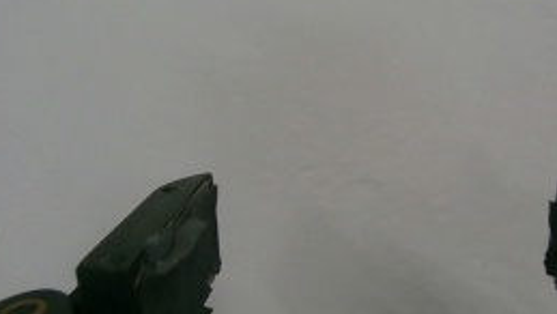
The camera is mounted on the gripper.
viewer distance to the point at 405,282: 13 cm
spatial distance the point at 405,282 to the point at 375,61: 8 cm
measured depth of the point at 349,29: 18 cm
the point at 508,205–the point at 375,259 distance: 5 cm
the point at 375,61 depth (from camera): 17 cm
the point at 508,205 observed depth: 15 cm
